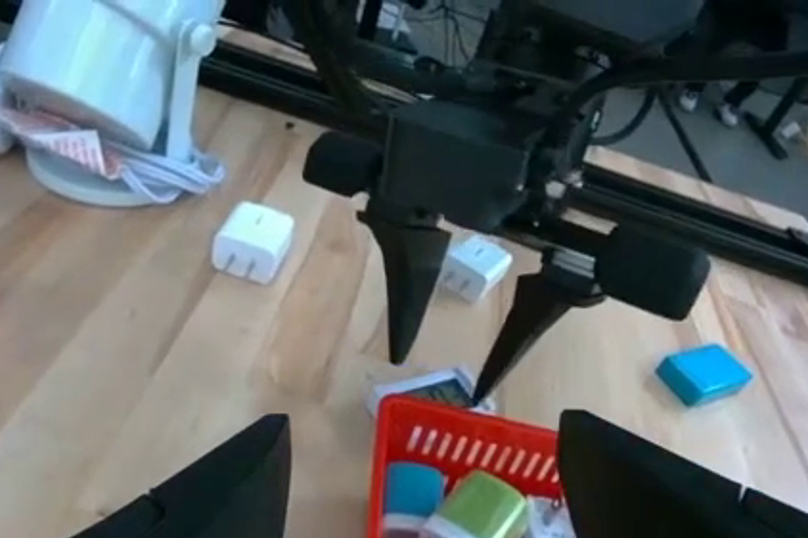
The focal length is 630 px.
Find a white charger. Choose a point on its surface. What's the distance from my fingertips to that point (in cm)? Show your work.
Where the fingertips would meet: pixel (441, 445), depth ≈ 10.9 cm
White charger: pixel (253, 240), depth ≈ 37.9 cm
Forward = object depth − fingertip depth = 37.9 − 10.9 = 27.0 cm
Right of the fingertips ≈ -8.7 cm
Down from the fingertips ≈ -7.8 cm
Straight-line distance = √(forward² + right² + down²) = √(27.0² + (-8.7)² + (-7.8)²) = 29.4 cm
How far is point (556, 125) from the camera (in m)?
0.235
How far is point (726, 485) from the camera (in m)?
0.076
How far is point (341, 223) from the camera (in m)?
0.467
